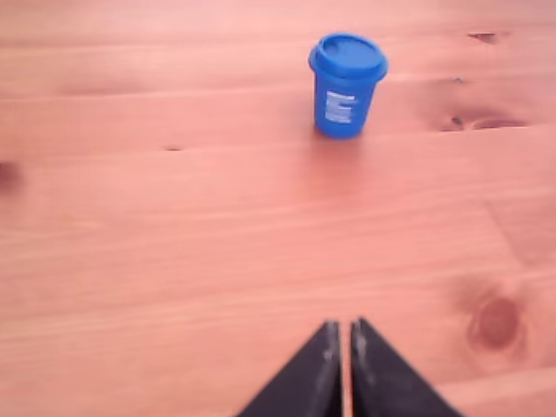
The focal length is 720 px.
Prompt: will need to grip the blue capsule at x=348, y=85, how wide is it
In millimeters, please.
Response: It measures about 29 mm.

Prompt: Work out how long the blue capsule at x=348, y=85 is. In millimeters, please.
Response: 49 mm.

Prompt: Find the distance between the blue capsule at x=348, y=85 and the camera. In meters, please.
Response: That's 0.324 m.

